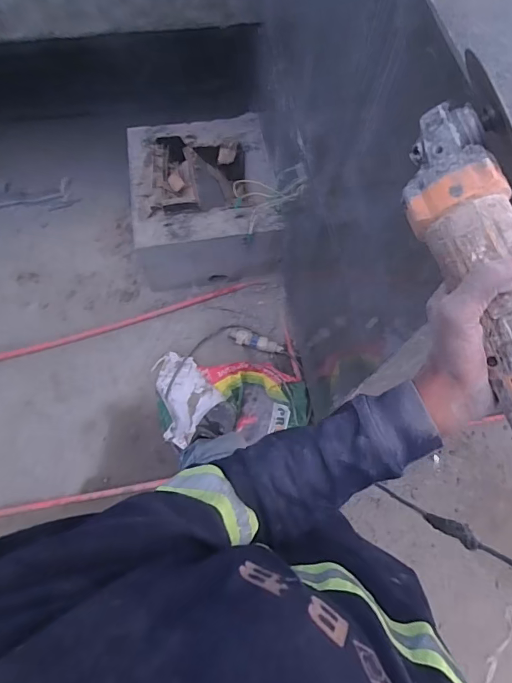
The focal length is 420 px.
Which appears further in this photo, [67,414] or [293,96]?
[67,414]

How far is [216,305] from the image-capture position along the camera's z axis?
1.686 meters

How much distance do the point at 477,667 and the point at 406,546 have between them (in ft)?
1.202

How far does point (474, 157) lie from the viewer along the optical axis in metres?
0.319

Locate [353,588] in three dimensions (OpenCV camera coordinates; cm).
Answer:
(6.7, 16.9, 29.0)

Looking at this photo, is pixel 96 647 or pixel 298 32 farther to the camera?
pixel 298 32

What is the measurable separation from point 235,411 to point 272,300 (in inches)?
18.63

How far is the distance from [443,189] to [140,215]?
1.242m

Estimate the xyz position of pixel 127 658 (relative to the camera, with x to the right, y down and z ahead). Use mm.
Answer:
(-48, 119, 159)

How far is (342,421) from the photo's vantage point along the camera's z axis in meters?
0.351

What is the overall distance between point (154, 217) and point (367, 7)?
36.99 inches

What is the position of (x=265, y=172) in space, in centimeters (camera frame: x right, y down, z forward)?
(3.4, -59.6, 149.4)

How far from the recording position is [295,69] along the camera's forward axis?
1.030m

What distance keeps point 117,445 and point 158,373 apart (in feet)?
0.911

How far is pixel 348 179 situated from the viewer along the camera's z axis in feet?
2.617

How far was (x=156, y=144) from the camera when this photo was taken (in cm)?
150.7

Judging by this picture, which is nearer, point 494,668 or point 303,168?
point 303,168

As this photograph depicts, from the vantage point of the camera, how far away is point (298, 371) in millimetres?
1520

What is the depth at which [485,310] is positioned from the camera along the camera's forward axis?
308 millimetres

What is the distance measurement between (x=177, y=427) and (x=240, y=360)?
1.108 ft

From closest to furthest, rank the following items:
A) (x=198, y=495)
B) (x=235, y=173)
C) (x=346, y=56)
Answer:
(x=198, y=495) < (x=346, y=56) < (x=235, y=173)

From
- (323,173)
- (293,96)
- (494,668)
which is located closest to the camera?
(323,173)

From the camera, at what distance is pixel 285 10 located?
1.028 m
